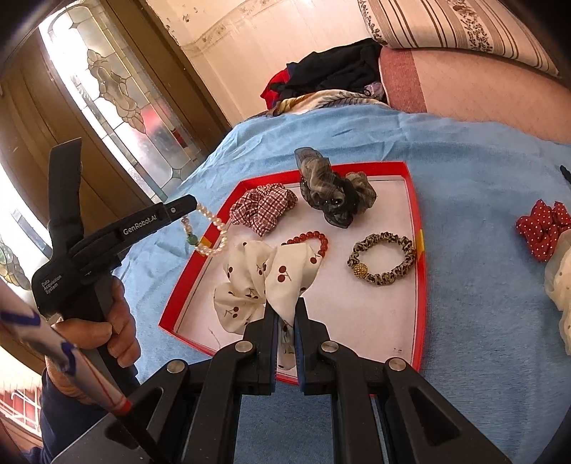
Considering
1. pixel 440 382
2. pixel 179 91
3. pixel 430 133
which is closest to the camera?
pixel 440 382

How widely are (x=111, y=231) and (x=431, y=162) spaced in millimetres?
374

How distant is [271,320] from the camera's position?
0.097 meters

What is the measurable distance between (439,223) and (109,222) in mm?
1018

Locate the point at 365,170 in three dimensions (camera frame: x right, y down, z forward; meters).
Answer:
(0.113, -0.103, 0.269)

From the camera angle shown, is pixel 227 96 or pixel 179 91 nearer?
pixel 179 91

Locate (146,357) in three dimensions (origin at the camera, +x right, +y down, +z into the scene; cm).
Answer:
(-19.2, 15.7, 23.7)

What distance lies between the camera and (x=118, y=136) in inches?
25.38

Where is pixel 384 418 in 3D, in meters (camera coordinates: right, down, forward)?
(0.034, 0.056, 0.049)

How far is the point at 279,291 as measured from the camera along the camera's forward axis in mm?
107

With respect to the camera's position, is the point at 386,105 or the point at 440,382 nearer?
the point at 440,382

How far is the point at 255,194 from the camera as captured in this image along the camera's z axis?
0.966ft

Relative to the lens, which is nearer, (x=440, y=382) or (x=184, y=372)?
(x=184, y=372)

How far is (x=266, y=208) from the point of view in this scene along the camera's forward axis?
27.1 cm

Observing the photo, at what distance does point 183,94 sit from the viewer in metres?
0.807

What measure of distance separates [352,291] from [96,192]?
3.120 feet

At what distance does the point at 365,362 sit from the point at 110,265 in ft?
0.500

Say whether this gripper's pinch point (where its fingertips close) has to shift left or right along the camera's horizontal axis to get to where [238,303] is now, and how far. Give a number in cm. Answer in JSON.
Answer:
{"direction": "left", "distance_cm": 2.8}

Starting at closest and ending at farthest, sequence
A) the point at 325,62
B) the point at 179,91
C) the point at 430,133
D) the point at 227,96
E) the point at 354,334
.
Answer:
the point at 354,334 → the point at 430,133 → the point at 325,62 → the point at 179,91 → the point at 227,96

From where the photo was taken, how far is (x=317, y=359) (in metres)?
0.073

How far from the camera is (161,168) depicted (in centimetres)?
84.6

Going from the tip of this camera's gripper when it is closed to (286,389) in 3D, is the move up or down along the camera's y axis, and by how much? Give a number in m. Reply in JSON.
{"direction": "down", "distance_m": 0.081}

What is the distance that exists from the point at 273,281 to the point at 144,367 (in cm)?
26.8

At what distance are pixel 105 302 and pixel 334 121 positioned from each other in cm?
53.2

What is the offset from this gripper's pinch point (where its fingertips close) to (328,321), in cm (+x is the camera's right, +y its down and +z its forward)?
(3.9, 2.8, 5.0)

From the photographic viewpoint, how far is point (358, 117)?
1.390 ft

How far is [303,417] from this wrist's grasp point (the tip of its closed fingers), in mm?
97
